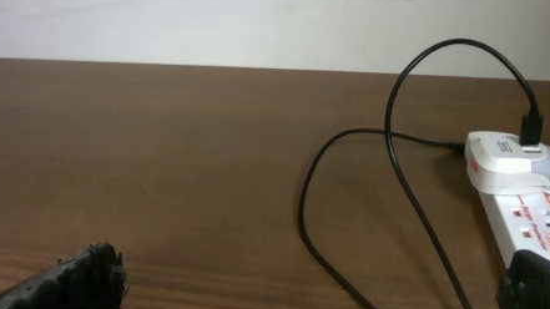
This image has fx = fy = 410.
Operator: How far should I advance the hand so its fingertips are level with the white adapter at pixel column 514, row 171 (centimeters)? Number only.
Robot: 21.1
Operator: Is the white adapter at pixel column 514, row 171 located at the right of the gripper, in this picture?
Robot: yes
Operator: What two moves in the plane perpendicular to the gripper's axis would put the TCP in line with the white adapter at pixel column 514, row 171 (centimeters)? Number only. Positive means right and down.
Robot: 16.1, 10.4
